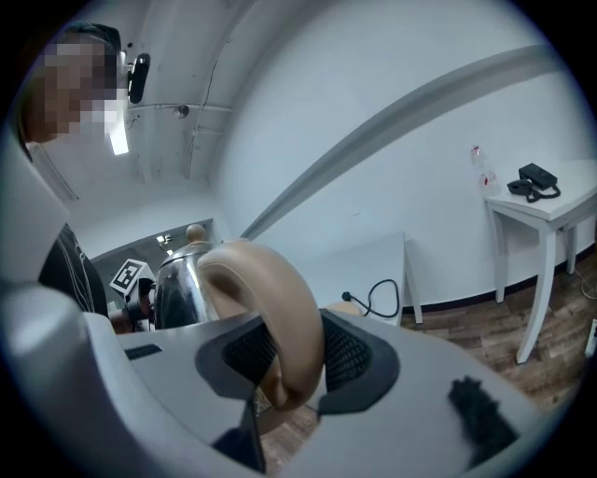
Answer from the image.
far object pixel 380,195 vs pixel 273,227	pixel 273,227
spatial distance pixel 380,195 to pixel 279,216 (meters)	1.13
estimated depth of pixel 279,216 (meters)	1.68
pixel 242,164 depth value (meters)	1.62
